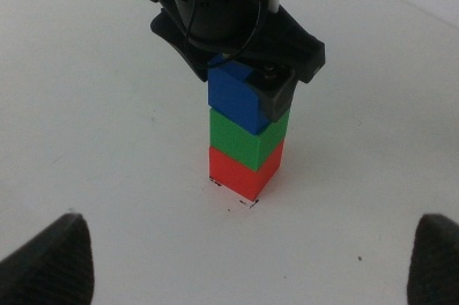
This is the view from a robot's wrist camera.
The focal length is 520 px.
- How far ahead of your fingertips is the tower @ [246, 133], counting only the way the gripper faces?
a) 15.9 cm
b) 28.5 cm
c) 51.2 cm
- b
